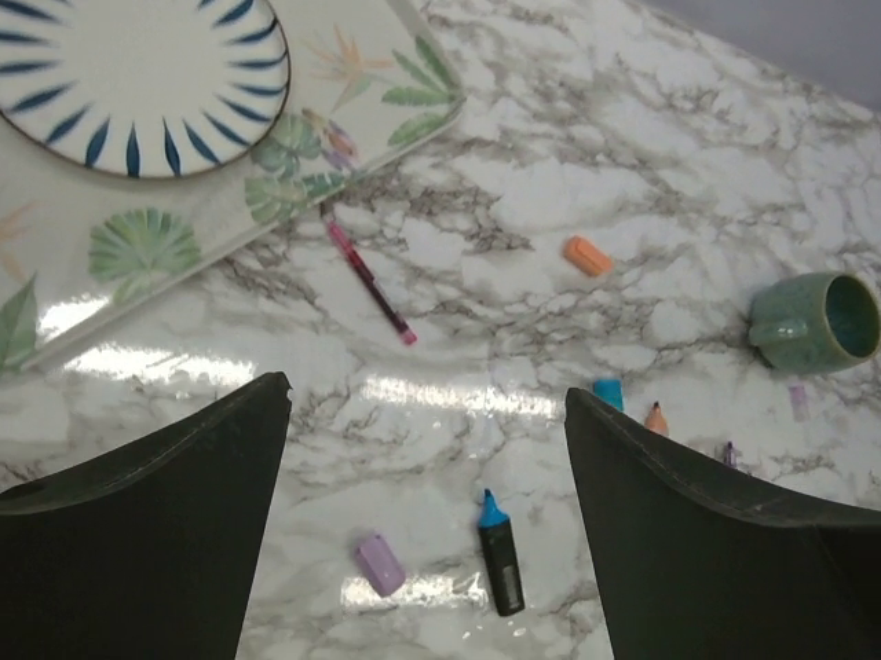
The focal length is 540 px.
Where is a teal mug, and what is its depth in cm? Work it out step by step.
Location: (811, 323)
Opposite edges: (811, 272), (817, 373)
Apparent size = √((817 − 811)² + (373 − 272)²) = 101 px
Real size ≈ 10.1 cm
Depth = focal length × real size / apparent size = 540 × 10.1 / 101 = 54.0 cm
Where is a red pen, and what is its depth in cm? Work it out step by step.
Location: (370, 283)
Opposite edges: (319, 206), (411, 343)
Apparent size = √((411 − 319)² + (343 − 206)²) = 165 px
Real size ≈ 13.2 cm
Depth = focal length × real size / apparent size = 540 × 13.2 / 165 = 43.2 cm
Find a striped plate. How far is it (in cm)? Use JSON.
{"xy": [139, 83], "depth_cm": 37.7}
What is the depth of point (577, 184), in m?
0.531
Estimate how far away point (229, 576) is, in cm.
12.1
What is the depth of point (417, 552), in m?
0.413
